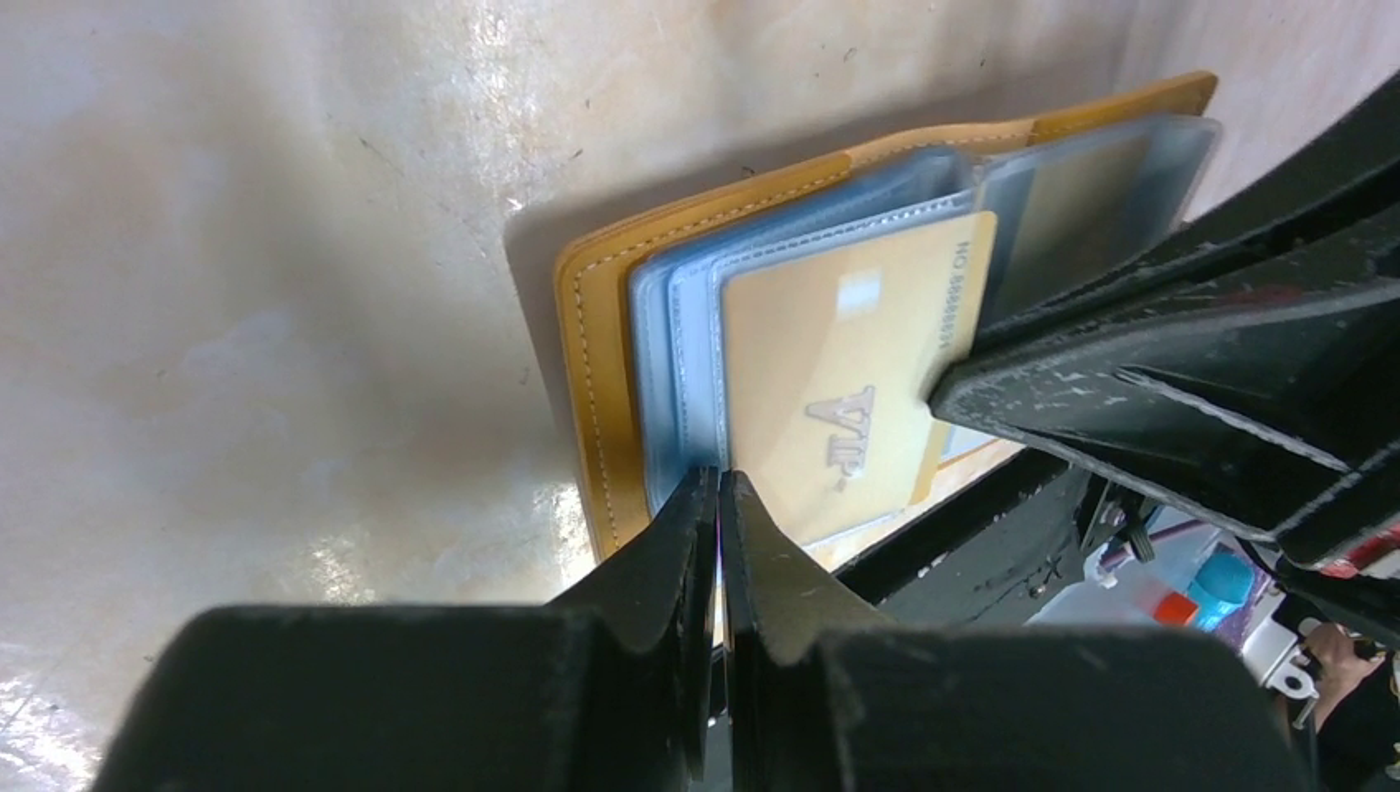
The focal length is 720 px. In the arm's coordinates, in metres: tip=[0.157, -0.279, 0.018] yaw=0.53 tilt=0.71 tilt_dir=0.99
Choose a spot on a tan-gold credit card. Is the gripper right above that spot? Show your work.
Tan-gold credit card: pixel (847, 320)
Where the gripper would land: (687, 468)
Offset right in the image ~ 0.026 m
Offset up in the image ~ 0.035 m
Image right, in the arm's axes = (cos(yaw), sin(yaw)) = (cos(0.53), sin(0.53)) = (0.863, 0.506)
Image up, in the arm's axes = (-sin(yaw), cos(yaw)) = (-0.506, 0.863)
Move = offset right * image right + offset up * image up = 0.026 * (0.863, 0.506) + 0.035 * (-0.506, 0.863) = (0.005, 0.043) m
New position = tip + move = (0.157, -0.279) + (0.005, 0.043) = (0.162, -0.236) m
Distance to move = sqrt(0.005**2 + 0.043**2) = 0.043 m
Lined up (within 0.02 m)? 0.043 >= 0.02, so no
